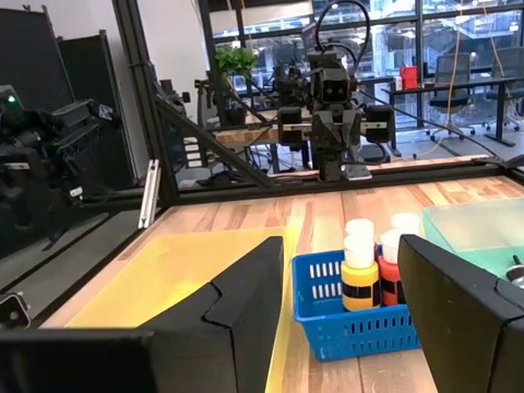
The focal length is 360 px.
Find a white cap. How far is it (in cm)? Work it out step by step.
Pixel: (358, 245)
Endpoints: (359, 235), (359, 268)
Size in the image = 268 - 235 = 33 px
Real size ≈ 2.9 cm
Distance = focal length · real size / size in the image = 360 · 2.9 / 33 = 31.6 cm
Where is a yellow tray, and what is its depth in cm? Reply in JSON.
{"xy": [181, 260], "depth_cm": 46.3}
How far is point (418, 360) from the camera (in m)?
0.309
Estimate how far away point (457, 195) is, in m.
0.669
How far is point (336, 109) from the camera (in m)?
0.581
